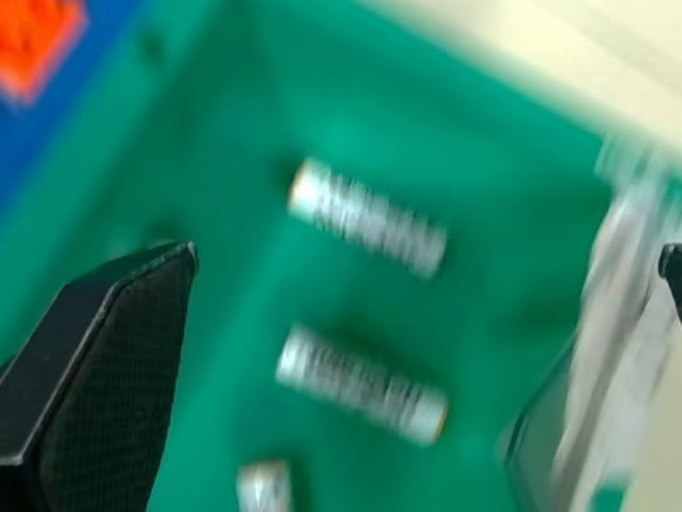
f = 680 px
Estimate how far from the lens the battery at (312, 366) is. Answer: 194 millimeters
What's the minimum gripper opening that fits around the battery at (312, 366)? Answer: 14 millimeters
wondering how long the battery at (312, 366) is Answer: 51 millimeters
